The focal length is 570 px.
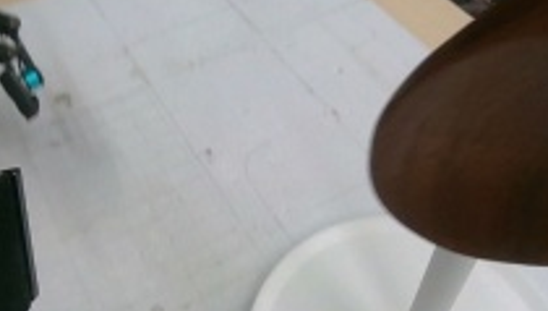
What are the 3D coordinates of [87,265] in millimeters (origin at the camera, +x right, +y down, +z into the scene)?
(-139, 82, 414)

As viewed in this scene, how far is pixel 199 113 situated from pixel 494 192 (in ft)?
1.210

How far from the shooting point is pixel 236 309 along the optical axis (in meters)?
0.392

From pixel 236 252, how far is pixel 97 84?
9.00 inches

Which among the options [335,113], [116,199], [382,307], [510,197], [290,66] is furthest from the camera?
[290,66]

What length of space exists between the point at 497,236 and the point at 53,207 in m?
0.361

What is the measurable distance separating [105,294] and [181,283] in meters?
0.055

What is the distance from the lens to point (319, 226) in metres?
0.437

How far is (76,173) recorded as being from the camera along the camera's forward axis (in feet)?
1.538

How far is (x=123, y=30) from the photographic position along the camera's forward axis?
589 millimetres

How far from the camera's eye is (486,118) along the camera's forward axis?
0.510 feet

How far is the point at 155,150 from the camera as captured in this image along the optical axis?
1.594ft

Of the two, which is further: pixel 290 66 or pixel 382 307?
pixel 290 66

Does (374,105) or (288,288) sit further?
(374,105)

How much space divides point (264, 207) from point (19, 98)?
0.658 ft

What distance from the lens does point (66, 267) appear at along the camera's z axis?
0.412 meters

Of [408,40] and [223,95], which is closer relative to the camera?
[223,95]

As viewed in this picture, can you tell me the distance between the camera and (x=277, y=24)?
0.594 meters

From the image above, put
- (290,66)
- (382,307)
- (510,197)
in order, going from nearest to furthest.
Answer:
(510,197), (382,307), (290,66)

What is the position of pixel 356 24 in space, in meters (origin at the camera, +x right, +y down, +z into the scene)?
(0.084, -0.134, 0.594)

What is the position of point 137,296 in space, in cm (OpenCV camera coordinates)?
(-9.8, 10.1, 39.8)

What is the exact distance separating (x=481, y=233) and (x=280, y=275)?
0.228 m

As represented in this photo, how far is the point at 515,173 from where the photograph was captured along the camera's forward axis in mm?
166
